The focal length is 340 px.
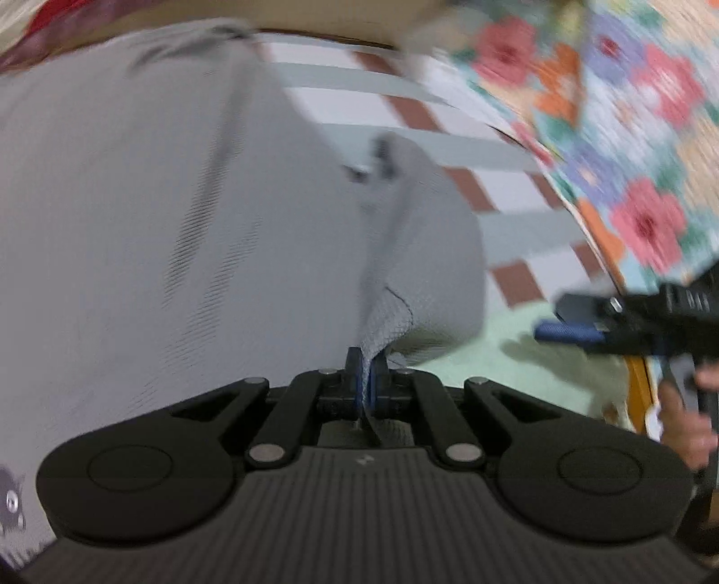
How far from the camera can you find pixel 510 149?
496 mm

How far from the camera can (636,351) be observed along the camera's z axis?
0.612 ft

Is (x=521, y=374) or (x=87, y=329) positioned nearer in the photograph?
(x=87, y=329)

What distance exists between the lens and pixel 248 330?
19.1 centimetres

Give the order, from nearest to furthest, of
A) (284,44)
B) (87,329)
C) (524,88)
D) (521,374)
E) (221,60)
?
(87,329), (521,374), (221,60), (284,44), (524,88)

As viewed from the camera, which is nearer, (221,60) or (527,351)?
(527,351)

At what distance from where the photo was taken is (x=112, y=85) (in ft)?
0.839

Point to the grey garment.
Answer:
(180,216)

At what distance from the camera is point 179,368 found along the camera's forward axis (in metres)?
0.166

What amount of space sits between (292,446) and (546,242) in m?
0.434

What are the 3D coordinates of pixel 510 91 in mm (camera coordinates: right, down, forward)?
(296, -379, 553)

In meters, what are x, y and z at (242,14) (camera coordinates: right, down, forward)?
(-0.182, -0.403, 0.367)

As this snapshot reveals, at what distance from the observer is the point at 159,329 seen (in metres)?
0.174

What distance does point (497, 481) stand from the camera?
0.050 meters

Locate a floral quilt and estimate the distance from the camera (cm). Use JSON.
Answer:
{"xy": [629, 135], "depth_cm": 40.7}

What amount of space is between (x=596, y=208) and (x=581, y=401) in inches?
15.00

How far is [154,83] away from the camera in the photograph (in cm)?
27.9

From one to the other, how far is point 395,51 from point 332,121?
0.966ft

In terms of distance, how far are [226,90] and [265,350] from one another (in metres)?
0.297
